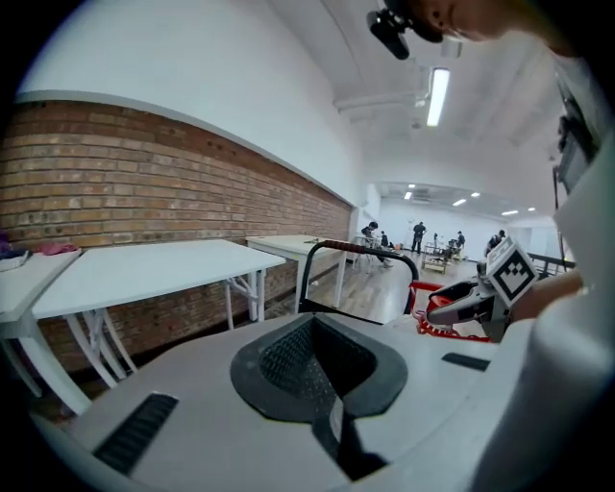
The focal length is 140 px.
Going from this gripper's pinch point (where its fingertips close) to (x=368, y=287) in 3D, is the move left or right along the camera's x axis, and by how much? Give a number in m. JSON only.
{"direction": "right", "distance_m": 0.934}

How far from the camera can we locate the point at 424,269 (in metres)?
3.443

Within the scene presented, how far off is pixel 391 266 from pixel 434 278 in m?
1.129

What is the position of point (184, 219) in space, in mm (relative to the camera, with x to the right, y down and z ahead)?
(-730, -145, 682)

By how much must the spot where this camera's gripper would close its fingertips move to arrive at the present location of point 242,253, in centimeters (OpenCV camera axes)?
(-32.4, -1.2, 53.5)

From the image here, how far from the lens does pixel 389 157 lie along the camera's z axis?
114.25 inches

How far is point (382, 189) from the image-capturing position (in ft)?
16.467

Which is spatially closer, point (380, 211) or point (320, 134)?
point (320, 134)

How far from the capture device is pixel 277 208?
4.384 feet

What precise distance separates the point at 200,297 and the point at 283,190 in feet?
3.803

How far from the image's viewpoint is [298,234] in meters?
1.678

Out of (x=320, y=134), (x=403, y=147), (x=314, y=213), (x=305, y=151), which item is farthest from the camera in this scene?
(x=403, y=147)

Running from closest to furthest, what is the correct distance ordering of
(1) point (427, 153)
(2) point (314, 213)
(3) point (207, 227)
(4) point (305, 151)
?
1. (3) point (207, 227)
2. (4) point (305, 151)
3. (2) point (314, 213)
4. (1) point (427, 153)

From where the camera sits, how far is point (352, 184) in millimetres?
2701

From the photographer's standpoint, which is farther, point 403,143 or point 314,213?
point 403,143

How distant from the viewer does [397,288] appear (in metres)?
2.196

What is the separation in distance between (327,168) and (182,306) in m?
2.032

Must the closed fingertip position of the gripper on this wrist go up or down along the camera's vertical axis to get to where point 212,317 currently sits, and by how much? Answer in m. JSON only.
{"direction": "down", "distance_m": 0.496}

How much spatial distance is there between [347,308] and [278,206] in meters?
1.344

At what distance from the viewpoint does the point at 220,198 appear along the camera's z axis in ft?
2.815

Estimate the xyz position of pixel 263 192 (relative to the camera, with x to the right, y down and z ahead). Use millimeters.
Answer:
(-392, -442, 1164)

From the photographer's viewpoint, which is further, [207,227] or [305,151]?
[305,151]

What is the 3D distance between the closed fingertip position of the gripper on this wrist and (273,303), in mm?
1543

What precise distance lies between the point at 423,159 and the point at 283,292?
3.894m

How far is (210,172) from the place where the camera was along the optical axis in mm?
761

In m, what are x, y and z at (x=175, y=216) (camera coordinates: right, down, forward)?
(-0.755, -0.157, 0.635)

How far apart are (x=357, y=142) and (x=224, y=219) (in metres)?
3.222
